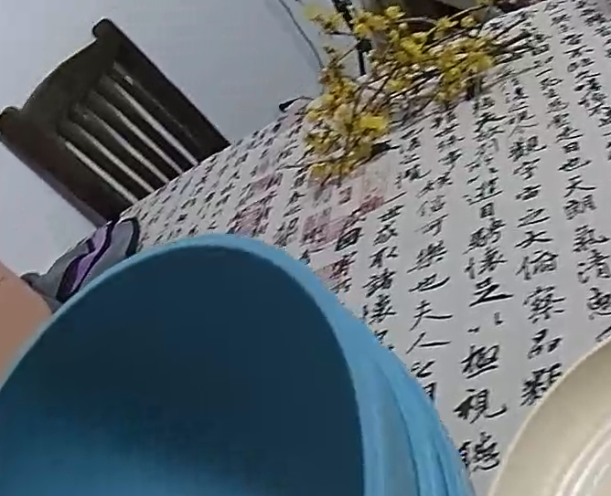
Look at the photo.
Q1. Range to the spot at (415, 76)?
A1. 25.3 inches.

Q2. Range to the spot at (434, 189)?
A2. 20.5 inches.

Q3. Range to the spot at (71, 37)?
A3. 51.0 inches.

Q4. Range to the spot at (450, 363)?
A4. 14.6 inches.

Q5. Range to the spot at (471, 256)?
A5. 17.0 inches.

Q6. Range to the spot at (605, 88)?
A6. 19.8 inches.

